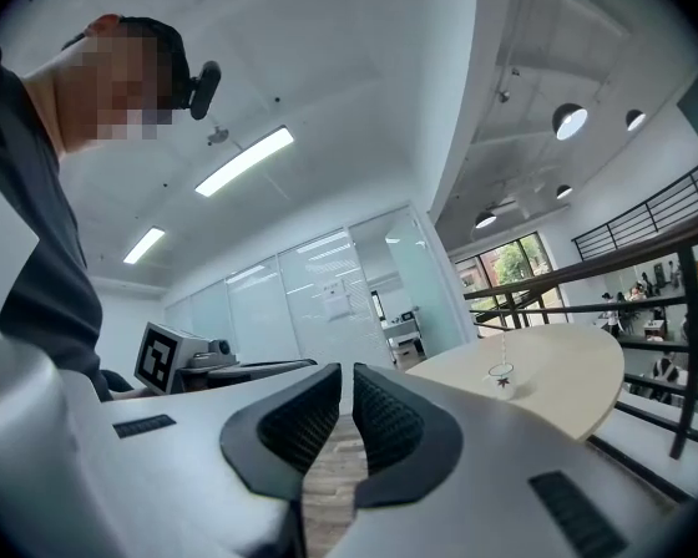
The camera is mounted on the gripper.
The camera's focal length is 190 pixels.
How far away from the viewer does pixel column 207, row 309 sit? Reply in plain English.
From where the picture was taken, pixel column 207, row 309 is about 2.71 m away.
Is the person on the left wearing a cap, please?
Yes, a dark one.
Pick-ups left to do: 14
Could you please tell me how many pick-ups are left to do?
14 pick-ups.
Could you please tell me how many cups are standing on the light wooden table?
There is one cup on the table.
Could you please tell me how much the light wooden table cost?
Sorry, I can't tell its price.
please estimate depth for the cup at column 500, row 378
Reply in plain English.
The cup at column 500, row 378 lies at roughly 0.41 m from the camera.
